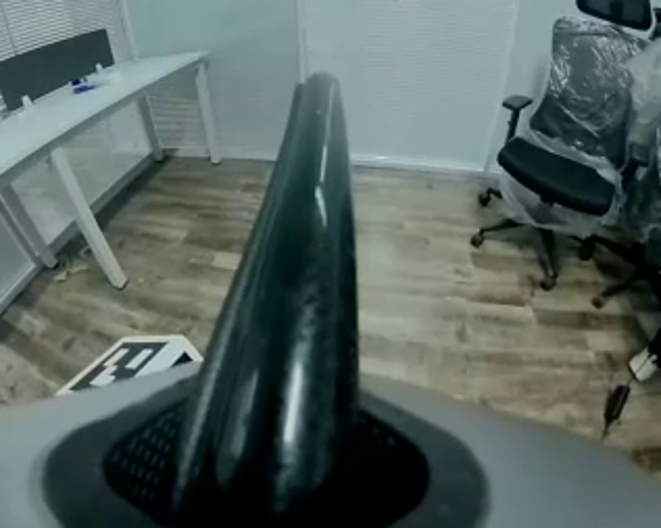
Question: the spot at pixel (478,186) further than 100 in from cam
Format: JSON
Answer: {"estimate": false}

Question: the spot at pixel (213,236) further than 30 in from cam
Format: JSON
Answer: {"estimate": true}

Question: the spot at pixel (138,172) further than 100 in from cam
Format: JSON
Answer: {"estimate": false}

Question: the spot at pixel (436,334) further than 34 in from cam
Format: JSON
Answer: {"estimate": true}

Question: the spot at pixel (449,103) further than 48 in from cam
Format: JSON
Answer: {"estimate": true}

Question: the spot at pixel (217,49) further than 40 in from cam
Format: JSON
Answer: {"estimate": true}

